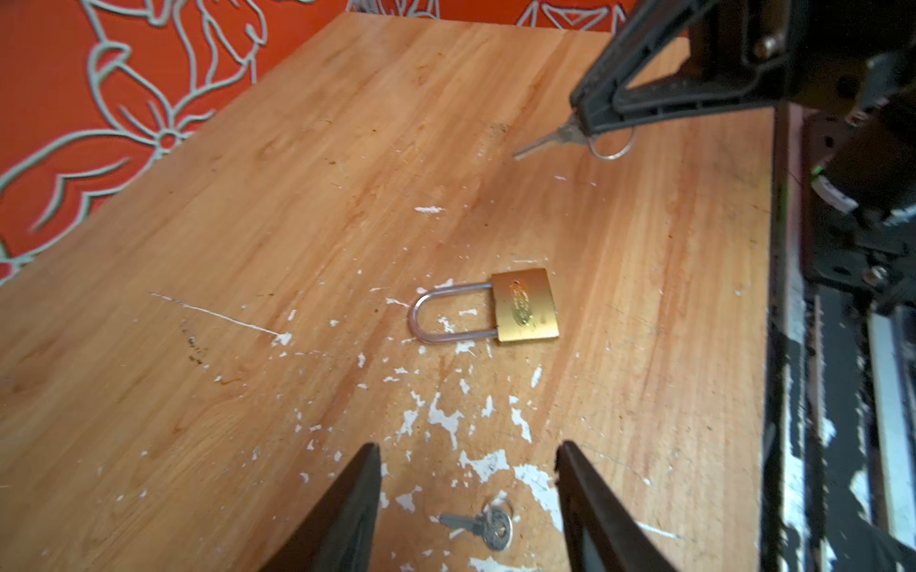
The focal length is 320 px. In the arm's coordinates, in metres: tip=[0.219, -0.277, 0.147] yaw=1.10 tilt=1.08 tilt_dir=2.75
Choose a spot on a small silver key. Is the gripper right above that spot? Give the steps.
Small silver key: pixel (491, 525)
Where the gripper would land: (492, 488)
Gap right in the image ≈ -0.002 m
Gap up in the image ≈ -0.019 m
Image right, in the arm's axes = (cos(yaw), sin(yaw)) = (cos(1.10), sin(1.10)) = (0.454, 0.891)
Image up, in the arm's axes = (-sin(yaw), cos(yaw)) = (-0.891, 0.454)
Move = gap right · image right + gap up · image up = -0.002 · (0.454, 0.891) + (-0.019) · (-0.891, 0.454) = (0.016, -0.010) m
New position = tip + move = (0.219, -0.277) + (0.016, -0.010) = (0.235, -0.287) m
Length of the move = √(0.016² + (-0.010)²) = 0.019 m
Lined up (within 0.02 m)? 0.019 < 0.02, so yes
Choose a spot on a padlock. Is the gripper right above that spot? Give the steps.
Padlock: pixel (526, 314)
Where the gripper would land: (492, 488)
Gap right in the image ≈ 0.033 m
Gap up in the image ≈ 0.103 m
Image right, in the arm's axes = (cos(yaw), sin(yaw)) = (cos(1.10), sin(1.10)) = (0.454, 0.891)
Image up, in the arm's axes = (-sin(yaw), cos(yaw)) = (-0.891, 0.454)
Move = gap right · image right + gap up · image up = 0.033 · (0.454, 0.891) + 0.103 · (-0.891, 0.454) = (-0.077, 0.076) m
New position = tip + move = (0.219, -0.277) + (-0.077, 0.076) = (0.142, -0.201) m
Length of the move = √((-0.077)² + 0.076²) = 0.108 m
Lined up (within 0.02 m)? 0.108 ≥ 0.02, so no
